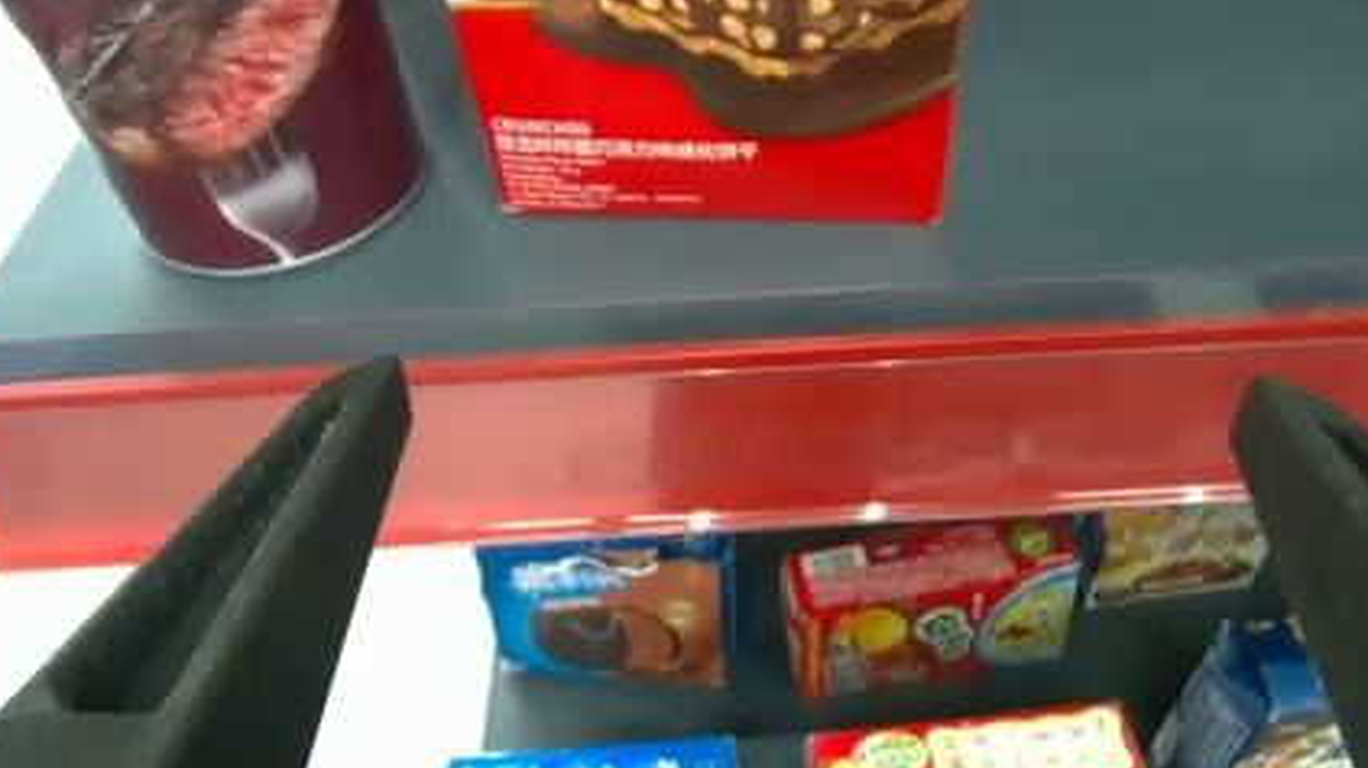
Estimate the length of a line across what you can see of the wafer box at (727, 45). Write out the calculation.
Real span ≈ 9.3 cm
Endpoints: (458, 45), (957, 45)
Apparent span = 957 - 458 = 499 px
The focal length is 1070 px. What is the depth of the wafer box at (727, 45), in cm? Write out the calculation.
Depth = focal length × real span / apparent span = 1070 × 9.3 / 499 = 19.9 cm
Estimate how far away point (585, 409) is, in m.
0.21
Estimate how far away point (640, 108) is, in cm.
20.7
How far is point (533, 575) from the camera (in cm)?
56.7
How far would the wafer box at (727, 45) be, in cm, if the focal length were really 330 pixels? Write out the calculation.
Depth = focal length × real span / apparent span = 330 × 9.3 / 499 = 6.2 cm
